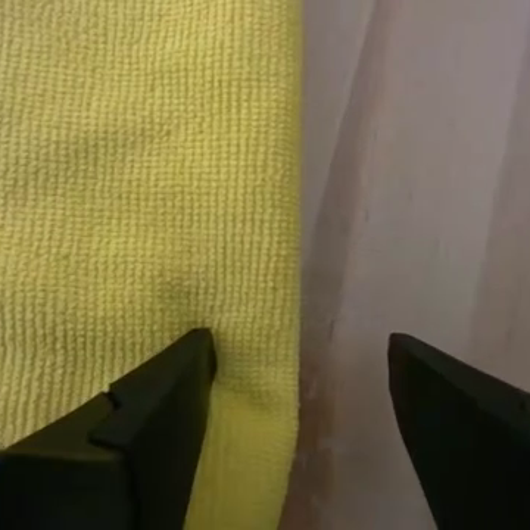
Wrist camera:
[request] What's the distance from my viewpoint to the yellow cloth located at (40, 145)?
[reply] 4.3 inches
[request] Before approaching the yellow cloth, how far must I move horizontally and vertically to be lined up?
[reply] left 2.4 inches; up 1.8 inches
